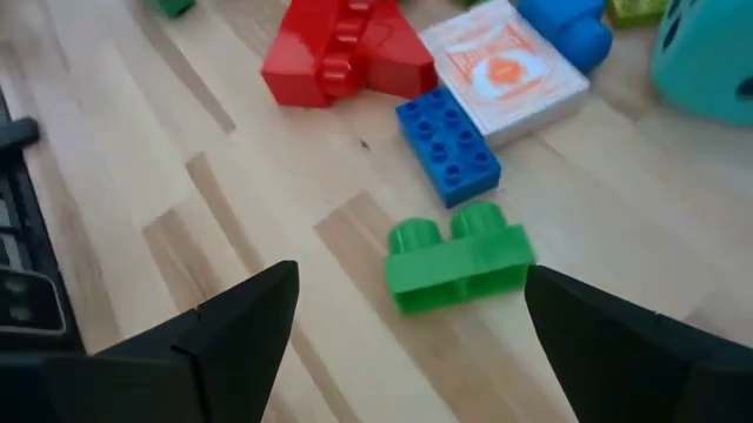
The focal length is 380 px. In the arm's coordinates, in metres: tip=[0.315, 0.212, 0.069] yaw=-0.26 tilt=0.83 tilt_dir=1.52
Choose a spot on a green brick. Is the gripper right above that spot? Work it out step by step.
Green brick: at (442, 274)
Where the gripper would land: (437, 327)
Offset right in the image: about 0.006 m
Offset up in the image: about 0.017 m
Image right, in the arm's axes = (cos(yaw), sin(yaw)) = (cos(-0.26), sin(-0.26)) = (0.966, -0.257)
Image up, in the arm's axes = (-sin(yaw), cos(yaw)) = (0.257, 0.966)
Move = offset right * image right + offset up * image up = 0.006 * (0.966, -0.257) + 0.017 * (0.257, 0.966) = (0.010, 0.015) m
Target = tip + move = (0.315, 0.212) + (0.010, 0.015) = (0.325, 0.227) m
Length of the move = sqrt(0.010^2 + 0.015^2) = 0.018 m
Lined up (within 0.02 m)? 0.018 < 0.02, so yes
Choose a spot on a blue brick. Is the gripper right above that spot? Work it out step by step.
Blue brick: at (442, 135)
Where the gripper would land: (437, 327)
Offset right in the image: about 0.011 m
Offset up in the image: about 0.098 m
Image right, in the arm's axes = (cos(yaw), sin(yaw)) = (cos(-0.26), sin(-0.26)) = (0.966, -0.257)
Image up, in the arm's axes = (-sin(yaw), cos(yaw)) = (0.257, 0.966)
Move = offset right * image right + offset up * image up = 0.011 * (0.966, -0.257) + 0.098 * (0.257, 0.966) = (0.036, 0.092) m
Target = tip + move = (0.315, 0.212) + (0.036, 0.092) = (0.351, 0.304) m
Length of the move = sqrt(0.036^2 + 0.092^2) = 0.099 m
Lined up (within 0.02 m)? 0.099 >= 0.02, so no
